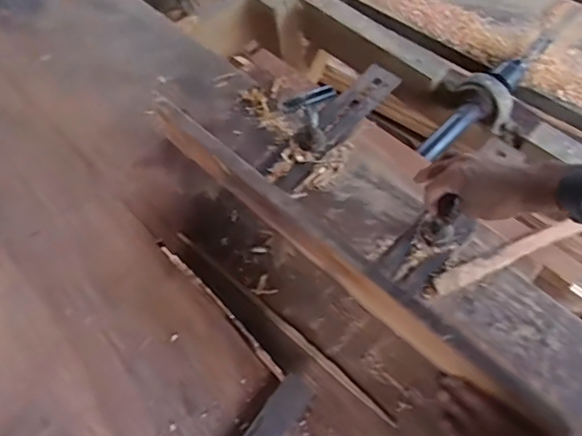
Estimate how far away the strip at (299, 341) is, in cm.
67.0
